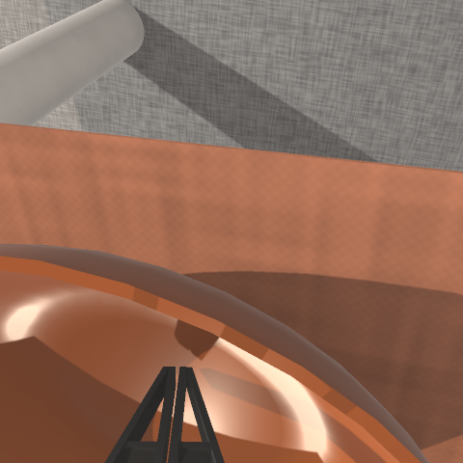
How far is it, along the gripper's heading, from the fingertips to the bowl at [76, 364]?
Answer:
Around 0.015m.
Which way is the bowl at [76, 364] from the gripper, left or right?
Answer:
Left.
